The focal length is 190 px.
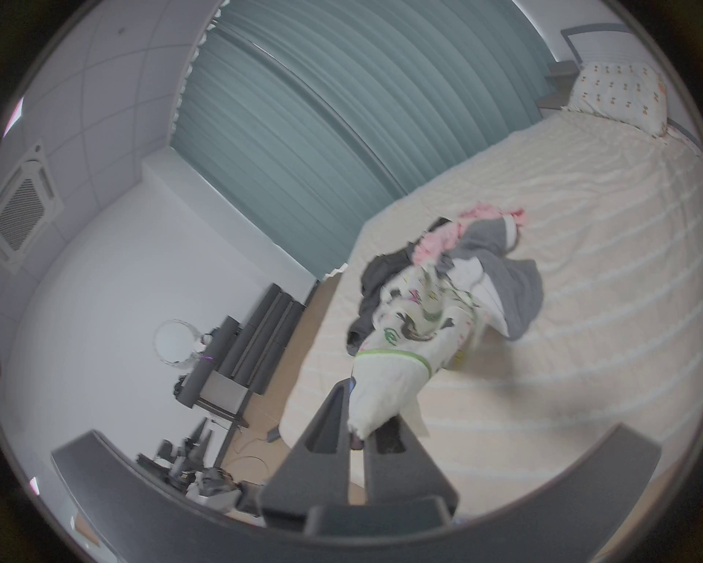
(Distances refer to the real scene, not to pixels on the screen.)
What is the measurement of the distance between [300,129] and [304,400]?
182.3 cm

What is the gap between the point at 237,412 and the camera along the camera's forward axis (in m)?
1.71

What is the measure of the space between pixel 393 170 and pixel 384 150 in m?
0.17

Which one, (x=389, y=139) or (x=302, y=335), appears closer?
(x=389, y=139)

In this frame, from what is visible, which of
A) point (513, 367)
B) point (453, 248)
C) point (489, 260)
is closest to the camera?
point (513, 367)

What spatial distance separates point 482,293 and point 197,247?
2.75 meters

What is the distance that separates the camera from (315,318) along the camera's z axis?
2078 mm

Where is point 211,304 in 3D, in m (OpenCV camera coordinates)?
(-1.657, 0.274, 1.920)

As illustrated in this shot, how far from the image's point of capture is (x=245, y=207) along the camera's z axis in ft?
6.71

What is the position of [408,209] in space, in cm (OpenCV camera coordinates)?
(33.1, -41.5, 103.0)

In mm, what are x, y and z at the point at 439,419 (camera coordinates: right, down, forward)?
(168, 261, 290)

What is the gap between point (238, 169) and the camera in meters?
1.68

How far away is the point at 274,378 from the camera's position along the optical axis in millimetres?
1826

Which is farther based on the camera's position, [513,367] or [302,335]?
[302,335]

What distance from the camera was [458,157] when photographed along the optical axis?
112.0cm

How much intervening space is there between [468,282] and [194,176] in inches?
114.80

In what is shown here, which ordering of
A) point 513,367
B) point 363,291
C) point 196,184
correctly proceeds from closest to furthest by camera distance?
point 513,367
point 363,291
point 196,184

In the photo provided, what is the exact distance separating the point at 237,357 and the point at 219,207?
1749 mm

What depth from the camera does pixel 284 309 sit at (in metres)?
2.22

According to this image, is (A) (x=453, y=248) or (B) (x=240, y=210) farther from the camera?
(B) (x=240, y=210)

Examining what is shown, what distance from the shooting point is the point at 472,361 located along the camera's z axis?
0.32 meters

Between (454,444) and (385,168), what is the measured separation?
1641mm

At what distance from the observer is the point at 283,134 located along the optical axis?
132.9cm
